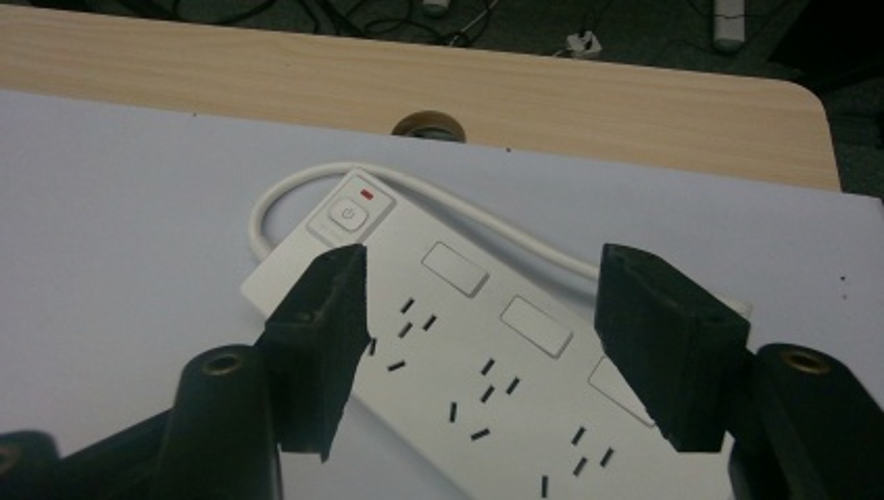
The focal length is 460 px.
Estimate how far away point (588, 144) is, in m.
0.289
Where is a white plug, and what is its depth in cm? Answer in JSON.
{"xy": [584, 46], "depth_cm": 109.6}
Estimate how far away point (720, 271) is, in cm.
22.5
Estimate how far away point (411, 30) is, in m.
1.167
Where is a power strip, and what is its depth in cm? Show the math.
Pixel: (488, 380)
Edge pixels: (425, 458), (560, 304)
Apparent size = √((560 - 425)² + (458 - 304)²) = 205 px
Physical size ≈ 8.4 cm
Distance = focal length · physical size / apparent size = 460 · 8.4 / 205 = 18.8 cm
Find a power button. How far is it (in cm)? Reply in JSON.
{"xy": [349, 213], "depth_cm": 22.0}
